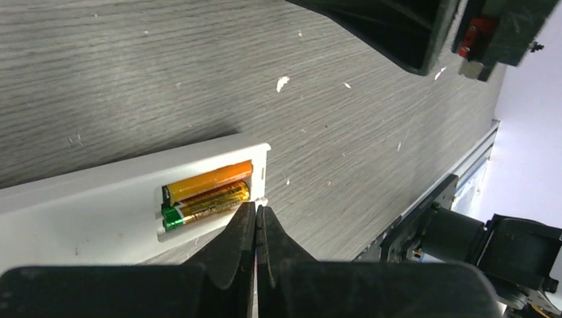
Which object has the greater depth, point (305, 163) or point (80, 167)?

Point (305, 163) is farther.

Looking at this photo, is point (244, 227) or point (326, 227) farther from where the picture was taken?

Point (326, 227) is farther.

Please report the distance between the lens and point (178, 206).

Roughly 13.3 cm.

For this image, is point (245, 67) less than 9 cm away from the camera? Return a boolean.

false

If you measured straight from point (305, 163) to point (245, 67) with a ruler, what would you get?

~8.3 cm

